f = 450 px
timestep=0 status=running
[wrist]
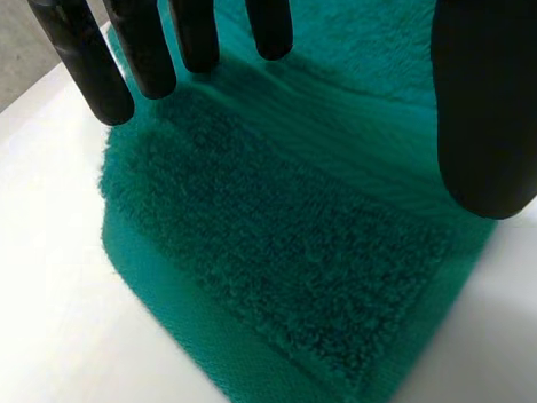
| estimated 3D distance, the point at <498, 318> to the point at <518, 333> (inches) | 0.4 |
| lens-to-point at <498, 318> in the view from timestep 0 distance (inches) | 7.8 |
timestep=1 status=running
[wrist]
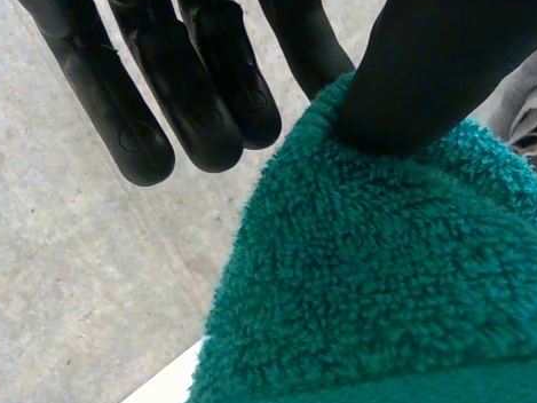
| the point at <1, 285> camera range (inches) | 24.8 |
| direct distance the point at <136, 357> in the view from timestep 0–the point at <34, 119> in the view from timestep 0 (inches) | 14.8 |
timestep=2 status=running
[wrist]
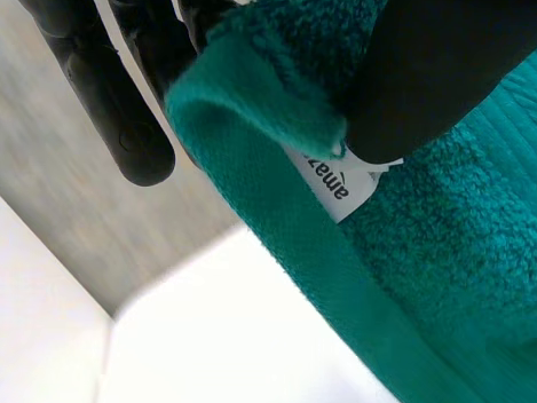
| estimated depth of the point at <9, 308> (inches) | 21.2 |
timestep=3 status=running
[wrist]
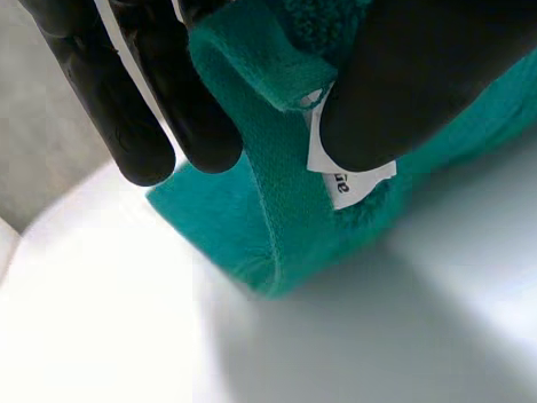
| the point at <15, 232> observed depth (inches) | 23.3 |
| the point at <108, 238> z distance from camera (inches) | 16.8 |
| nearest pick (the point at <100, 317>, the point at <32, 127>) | point at <100, 317> |
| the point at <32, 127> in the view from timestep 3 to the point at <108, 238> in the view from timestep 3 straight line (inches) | 9.8 |
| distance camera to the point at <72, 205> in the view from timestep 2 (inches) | 27.5 |
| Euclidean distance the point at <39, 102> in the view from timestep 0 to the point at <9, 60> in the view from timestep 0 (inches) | 4.1 |
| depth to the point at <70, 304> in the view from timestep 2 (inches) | 26.1 |
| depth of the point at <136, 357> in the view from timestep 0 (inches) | 10.1 |
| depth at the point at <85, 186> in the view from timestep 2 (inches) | 27.3 |
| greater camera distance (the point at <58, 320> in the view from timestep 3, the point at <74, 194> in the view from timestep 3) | point at <74, 194> in the view from timestep 3 |
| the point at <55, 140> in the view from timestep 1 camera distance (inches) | 25.8 |
